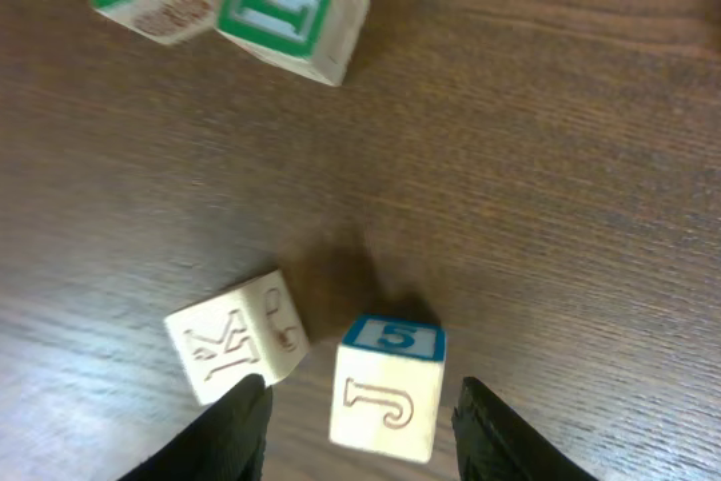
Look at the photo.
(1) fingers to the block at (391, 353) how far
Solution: Approximately 26 millimeters
